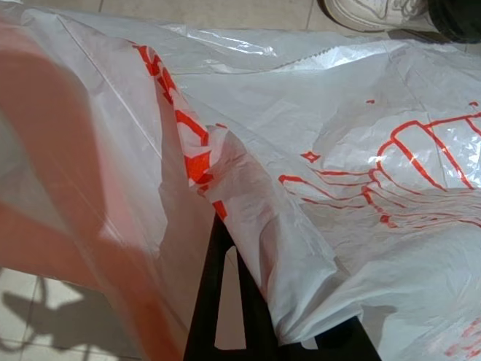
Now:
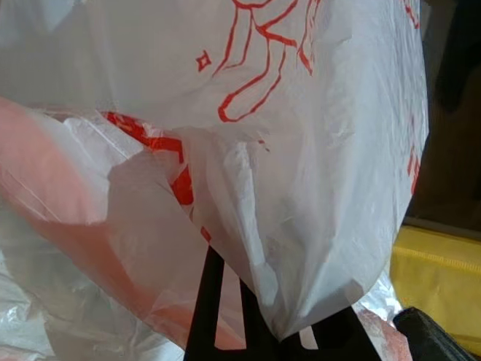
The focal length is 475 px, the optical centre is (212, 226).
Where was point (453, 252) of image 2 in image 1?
out of view
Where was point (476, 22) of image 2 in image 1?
out of view
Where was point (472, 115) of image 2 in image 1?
out of view
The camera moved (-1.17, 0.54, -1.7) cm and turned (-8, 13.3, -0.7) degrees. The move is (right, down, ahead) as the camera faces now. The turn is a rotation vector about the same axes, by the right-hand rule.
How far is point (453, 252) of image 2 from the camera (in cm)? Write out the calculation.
In image 1: out of view, so can't triangulate
Estimated depth ≈ 81.9 cm
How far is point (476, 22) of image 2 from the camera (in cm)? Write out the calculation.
In image 1: out of view, so can't triangulate
Estimated depth ≈ 105.3 cm
